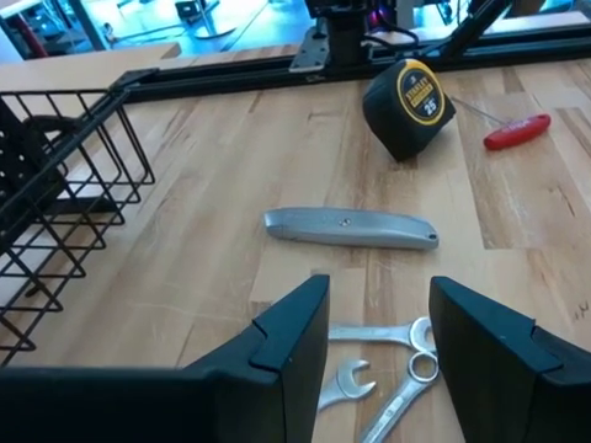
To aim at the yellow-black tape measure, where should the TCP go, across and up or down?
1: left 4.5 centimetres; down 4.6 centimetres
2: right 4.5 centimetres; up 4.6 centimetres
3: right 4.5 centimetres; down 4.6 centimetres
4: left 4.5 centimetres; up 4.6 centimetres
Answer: 2
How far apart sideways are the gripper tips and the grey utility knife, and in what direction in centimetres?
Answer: Left 0.4 centimetres
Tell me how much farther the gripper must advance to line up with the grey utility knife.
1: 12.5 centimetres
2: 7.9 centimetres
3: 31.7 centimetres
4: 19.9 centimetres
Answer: 4
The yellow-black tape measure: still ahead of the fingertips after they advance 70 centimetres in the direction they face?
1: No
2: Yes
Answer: 1
